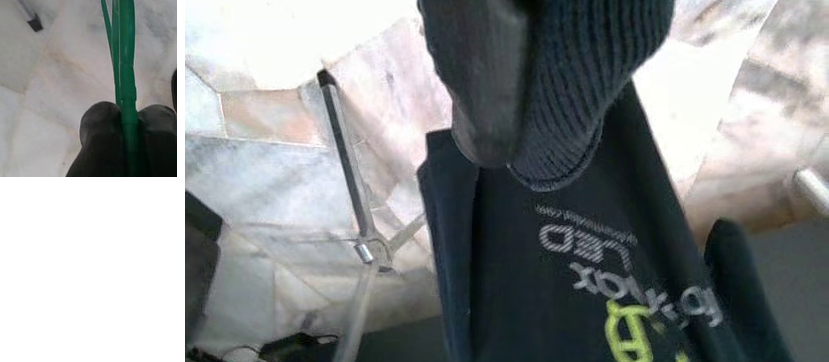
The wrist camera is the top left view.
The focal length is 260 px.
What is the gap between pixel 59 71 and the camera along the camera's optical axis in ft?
1.99

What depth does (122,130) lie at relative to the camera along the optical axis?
7.7 cm

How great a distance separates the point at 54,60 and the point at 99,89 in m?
0.12

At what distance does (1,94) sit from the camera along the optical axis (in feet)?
2.10

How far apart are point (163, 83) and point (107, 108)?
0.51m

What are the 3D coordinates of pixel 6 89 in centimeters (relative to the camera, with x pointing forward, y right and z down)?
(63.6, -19.6, 0.3)

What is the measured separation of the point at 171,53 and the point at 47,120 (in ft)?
1.07

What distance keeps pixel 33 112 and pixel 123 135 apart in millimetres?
571

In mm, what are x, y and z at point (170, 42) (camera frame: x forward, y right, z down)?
(563, 179, -99)

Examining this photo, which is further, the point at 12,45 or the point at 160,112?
the point at 12,45

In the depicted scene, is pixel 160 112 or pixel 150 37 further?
pixel 150 37

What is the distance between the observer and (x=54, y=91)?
2.009 ft

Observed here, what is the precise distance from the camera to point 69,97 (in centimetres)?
60.7

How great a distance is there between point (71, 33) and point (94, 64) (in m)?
0.09

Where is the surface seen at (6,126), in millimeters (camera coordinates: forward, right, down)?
(643, -202, 95)

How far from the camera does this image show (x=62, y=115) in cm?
61.3

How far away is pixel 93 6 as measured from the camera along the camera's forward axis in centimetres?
58.4

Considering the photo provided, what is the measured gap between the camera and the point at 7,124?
0.64 meters

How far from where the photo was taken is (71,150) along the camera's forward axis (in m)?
0.61

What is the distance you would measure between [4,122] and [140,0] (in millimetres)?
429
